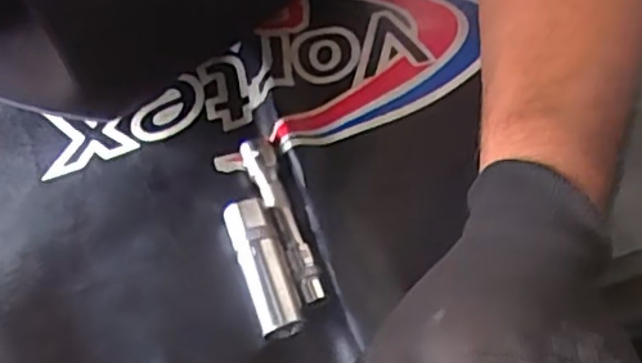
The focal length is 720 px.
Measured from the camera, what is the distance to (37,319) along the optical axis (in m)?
0.330

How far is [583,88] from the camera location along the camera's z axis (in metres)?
0.332

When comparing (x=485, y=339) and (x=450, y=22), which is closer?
(x=485, y=339)

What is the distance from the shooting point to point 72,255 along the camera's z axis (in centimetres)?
34.5

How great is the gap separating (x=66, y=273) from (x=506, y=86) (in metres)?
0.227

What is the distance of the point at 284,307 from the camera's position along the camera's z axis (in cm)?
32.8

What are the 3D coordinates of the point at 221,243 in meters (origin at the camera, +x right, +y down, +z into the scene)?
(-0.050, 0.031, 0.360)

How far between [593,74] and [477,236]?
0.099 metres

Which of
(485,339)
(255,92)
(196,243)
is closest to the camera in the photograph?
(485,339)

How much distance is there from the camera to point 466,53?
0.413 m

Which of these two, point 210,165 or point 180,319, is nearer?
point 180,319

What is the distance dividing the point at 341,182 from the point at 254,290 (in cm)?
7.4

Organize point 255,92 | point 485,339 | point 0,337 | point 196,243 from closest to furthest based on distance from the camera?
point 485,339 < point 0,337 < point 196,243 < point 255,92

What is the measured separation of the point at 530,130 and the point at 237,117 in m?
0.162

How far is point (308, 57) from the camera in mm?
412

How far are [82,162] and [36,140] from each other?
29mm

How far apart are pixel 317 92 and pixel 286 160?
0.159 feet

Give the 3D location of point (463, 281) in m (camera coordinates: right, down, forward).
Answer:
(0.059, 0.041, 0.295)

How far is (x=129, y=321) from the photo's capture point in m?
0.337

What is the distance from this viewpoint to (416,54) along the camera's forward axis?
414 millimetres

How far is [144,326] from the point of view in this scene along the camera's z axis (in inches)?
13.29

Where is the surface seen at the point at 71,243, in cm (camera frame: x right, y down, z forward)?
(-12.1, 3.0, 34.9)

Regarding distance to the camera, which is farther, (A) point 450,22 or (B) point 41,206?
(A) point 450,22
